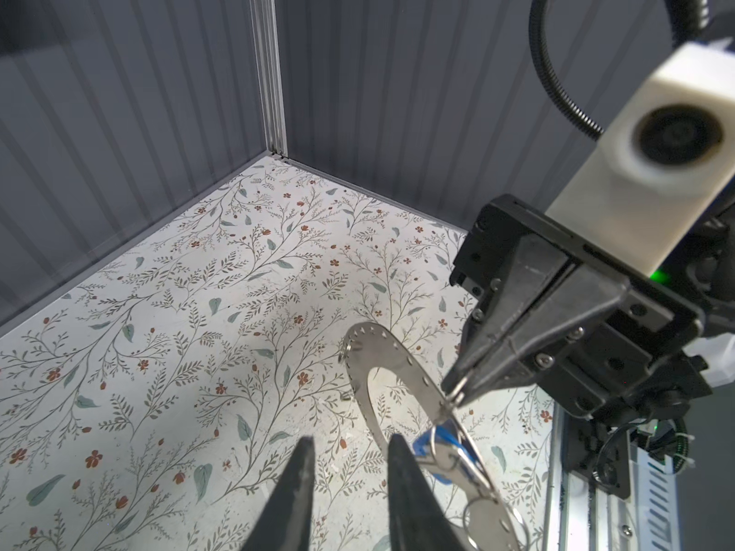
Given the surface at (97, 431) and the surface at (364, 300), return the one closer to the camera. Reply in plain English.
I'd say the surface at (97, 431).

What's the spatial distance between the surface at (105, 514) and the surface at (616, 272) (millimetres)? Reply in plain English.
That's roughly 469 millimeters.

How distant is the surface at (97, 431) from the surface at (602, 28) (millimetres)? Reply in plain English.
approx 811 millimeters

